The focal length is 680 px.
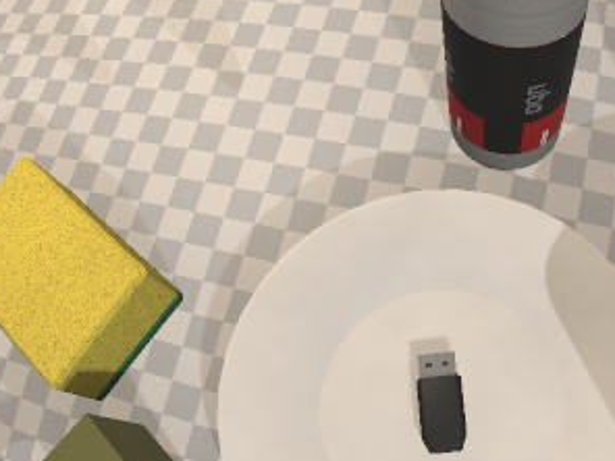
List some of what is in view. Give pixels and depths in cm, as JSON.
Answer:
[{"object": "plug", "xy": [441, 403], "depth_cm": 23.8}, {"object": "plate", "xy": [526, 405], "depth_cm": 23.7}, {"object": "bottle", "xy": [512, 30], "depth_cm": 18.9}, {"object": "sponge", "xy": [61, 283], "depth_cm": 26.0}]

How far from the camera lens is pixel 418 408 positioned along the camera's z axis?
0.25 m

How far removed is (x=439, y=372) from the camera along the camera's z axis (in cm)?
24.4

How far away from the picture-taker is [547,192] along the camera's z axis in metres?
0.27

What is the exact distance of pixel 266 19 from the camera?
1.093 ft

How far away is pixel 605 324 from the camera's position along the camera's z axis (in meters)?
0.23

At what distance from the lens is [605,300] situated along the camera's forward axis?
232mm

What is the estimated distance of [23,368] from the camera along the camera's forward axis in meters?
0.30
